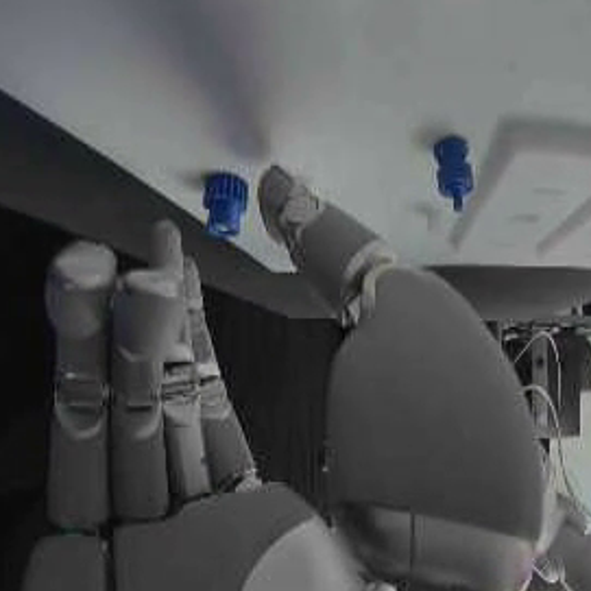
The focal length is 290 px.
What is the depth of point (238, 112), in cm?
9.6
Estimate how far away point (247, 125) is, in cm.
10.3
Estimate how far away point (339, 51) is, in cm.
6.8
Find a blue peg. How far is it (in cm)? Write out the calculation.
Location: (227, 201)
Endpoints: (203, 204), (247, 204)
Size in pixels = 247 - 203 = 44 px
Physical size ≈ 2.1 cm
Depth = focal length × physical size / size in pixels = 290 × 2.1 / 44 = 13.8 cm
